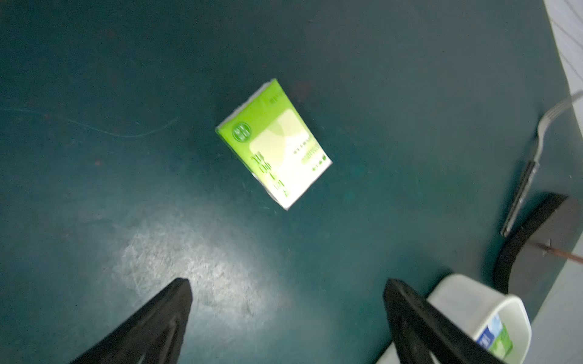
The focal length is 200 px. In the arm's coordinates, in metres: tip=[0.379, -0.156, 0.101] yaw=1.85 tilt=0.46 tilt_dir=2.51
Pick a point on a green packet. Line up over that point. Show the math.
Green packet: pixel (266, 133)
Where the gripper would land: (252, 221)
Gap right in the image: about 0.006 m
Gap up in the image: about 0.069 m
Image right, in the arm's axes = (cos(yaw), sin(yaw)) = (cos(1.85), sin(1.85)) = (-0.276, 0.961)
Image up, in the arm's axes = (-sin(yaw), cos(yaw)) = (-0.961, -0.276)
Move = gap right * image right + gap up * image up = 0.006 * (-0.276, 0.961) + 0.069 * (-0.961, -0.276) = (-0.068, -0.013) m
Target = tip + move = (0.379, -0.156) + (-0.068, -0.013) = (0.311, -0.169) m
Length of the move = sqrt((-0.068)^2 + (-0.013)^2) = 0.069 m
Lined up to begin with (within 0.02 m)? 0.069 >= 0.02, so no
